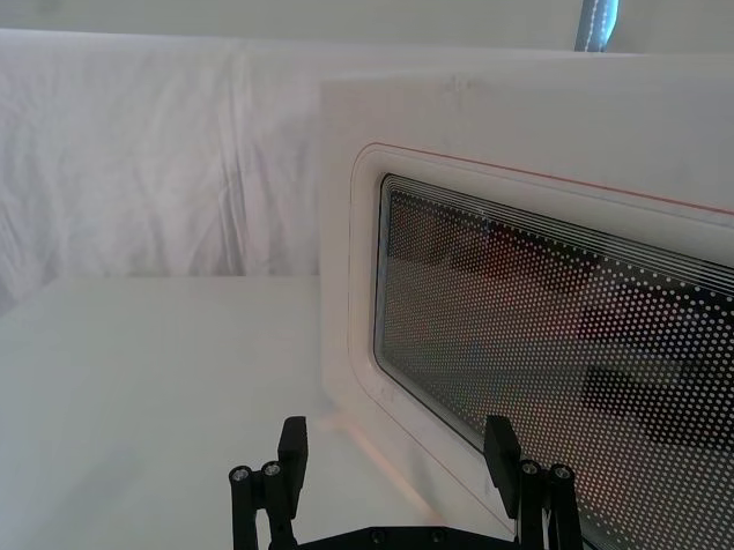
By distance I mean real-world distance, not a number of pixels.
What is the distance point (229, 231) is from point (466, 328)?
520 mm

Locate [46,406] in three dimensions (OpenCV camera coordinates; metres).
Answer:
(-0.263, 0.108, 0.374)

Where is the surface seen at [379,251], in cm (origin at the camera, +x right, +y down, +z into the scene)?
(0.8, -1.4, 27.3)

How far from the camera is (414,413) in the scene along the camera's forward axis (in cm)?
26.9

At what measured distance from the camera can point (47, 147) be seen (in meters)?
0.61

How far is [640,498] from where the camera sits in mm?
167

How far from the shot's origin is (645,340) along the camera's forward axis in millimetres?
155

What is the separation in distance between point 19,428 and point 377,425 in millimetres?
277

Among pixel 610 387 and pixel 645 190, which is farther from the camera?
pixel 610 387

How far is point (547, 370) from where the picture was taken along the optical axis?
19.1 cm

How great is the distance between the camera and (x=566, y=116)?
150 millimetres

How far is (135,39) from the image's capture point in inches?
23.04

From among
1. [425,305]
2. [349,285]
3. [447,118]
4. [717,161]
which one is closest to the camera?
[717,161]

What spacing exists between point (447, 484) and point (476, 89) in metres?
0.20

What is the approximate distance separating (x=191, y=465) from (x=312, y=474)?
3.40 inches

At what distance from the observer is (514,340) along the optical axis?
20.3 centimetres

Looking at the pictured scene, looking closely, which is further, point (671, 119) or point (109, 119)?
point (109, 119)

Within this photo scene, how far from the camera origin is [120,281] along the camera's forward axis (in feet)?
2.00

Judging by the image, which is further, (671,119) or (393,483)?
(393,483)

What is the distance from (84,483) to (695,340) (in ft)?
1.16

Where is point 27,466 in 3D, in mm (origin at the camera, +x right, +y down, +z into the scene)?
(-234, 132, 314)

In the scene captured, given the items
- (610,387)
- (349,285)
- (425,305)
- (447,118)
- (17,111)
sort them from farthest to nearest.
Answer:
(17,111) > (349,285) > (425,305) > (447,118) > (610,387)
